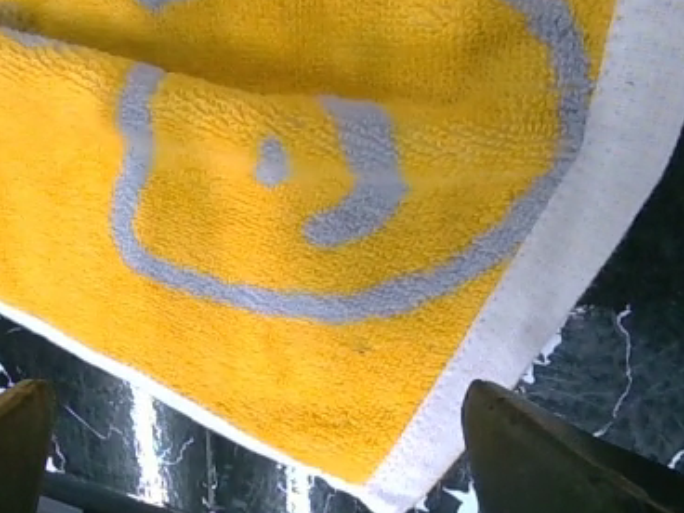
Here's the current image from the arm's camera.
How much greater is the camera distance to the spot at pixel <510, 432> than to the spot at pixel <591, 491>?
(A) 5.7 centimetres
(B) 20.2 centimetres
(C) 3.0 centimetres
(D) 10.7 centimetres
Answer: C
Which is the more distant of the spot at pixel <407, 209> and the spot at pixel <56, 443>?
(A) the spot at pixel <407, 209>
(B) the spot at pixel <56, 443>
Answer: B
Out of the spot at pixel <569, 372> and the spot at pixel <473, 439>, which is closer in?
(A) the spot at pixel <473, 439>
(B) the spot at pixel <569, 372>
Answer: A
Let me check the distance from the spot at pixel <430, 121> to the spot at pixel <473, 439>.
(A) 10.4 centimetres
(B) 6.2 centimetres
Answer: B
